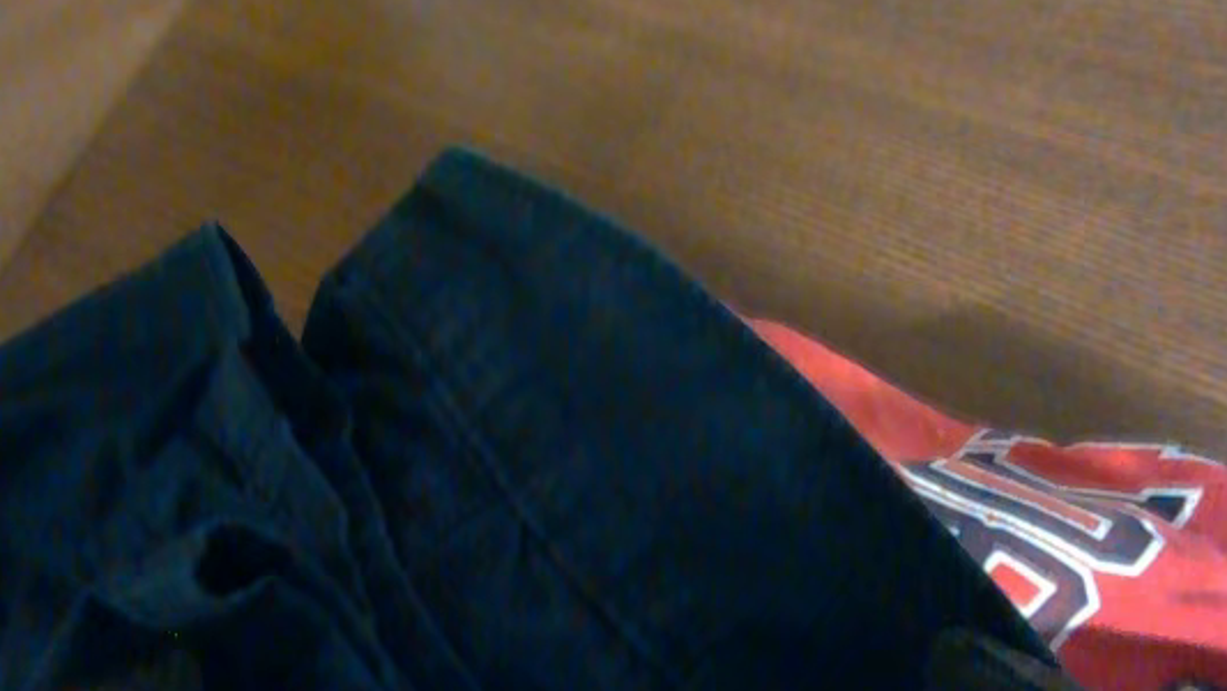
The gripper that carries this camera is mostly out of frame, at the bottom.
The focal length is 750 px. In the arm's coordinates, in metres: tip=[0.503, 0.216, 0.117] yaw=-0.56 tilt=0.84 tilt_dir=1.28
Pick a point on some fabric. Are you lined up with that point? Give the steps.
Fabric: pixel (1138, 547)
Going straight down, the gripper lands at: (693, 667)
Error right in the image ≈ 0.088 m
Error up in the image ≈ 0.020 m
Image right, in the arm's axes = (cos(yaw), sin(yaw)) = (cos(-0.56), sin(-0.56)) = (0.847, -0.531)
Image up, in the arm's axes = (-sin(yaw), cos(yaw)) = (0.531, 0.847)
Move = error right × image right + error up × image up = 0.088 × (0.847, -0.531) + 0.020 × (0.531, 0.847) = (0.085, -0.030) m
Goal = tip + move = (0.503, 0.216) + (0.085, -0.030) = (0.588, 0.186) m
Distance to move = √(0.085² + (-0.030)²) = 0.090 m
Lined up (within 0.02 m)? 0.090 ≥ 0.02, so no
